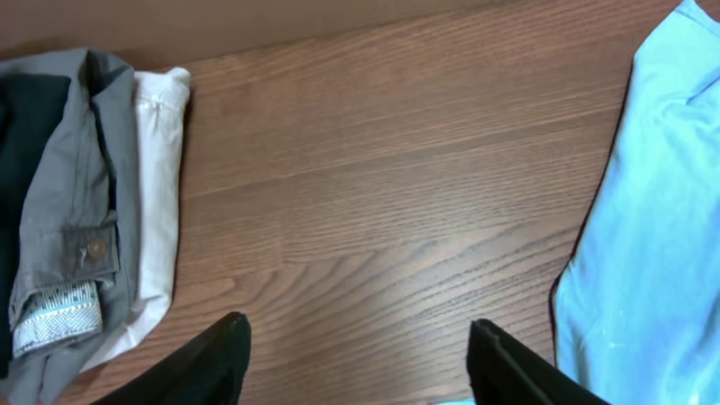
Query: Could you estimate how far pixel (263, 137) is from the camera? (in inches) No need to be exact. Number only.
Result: 15
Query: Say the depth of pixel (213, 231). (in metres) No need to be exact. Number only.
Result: 0.35
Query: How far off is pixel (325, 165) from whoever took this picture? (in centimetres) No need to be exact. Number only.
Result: 36
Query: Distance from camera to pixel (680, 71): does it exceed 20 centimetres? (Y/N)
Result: Y
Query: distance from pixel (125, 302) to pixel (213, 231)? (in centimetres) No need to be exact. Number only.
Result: 9
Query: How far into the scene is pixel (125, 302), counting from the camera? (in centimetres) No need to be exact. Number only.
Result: 29
